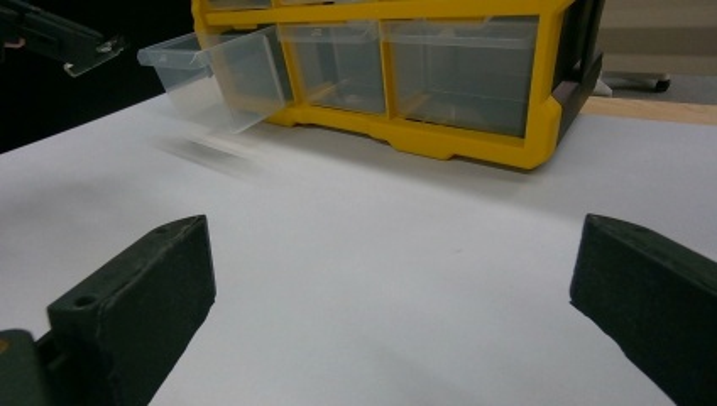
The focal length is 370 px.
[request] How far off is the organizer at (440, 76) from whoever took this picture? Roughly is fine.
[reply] Approximately 28 centimeters
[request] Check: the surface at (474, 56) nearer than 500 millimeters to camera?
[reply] Yep
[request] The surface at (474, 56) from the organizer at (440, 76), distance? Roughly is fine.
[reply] Approximately 3 centimeters
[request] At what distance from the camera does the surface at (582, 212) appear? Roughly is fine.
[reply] Approximately 23 centimeters
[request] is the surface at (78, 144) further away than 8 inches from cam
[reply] Yep
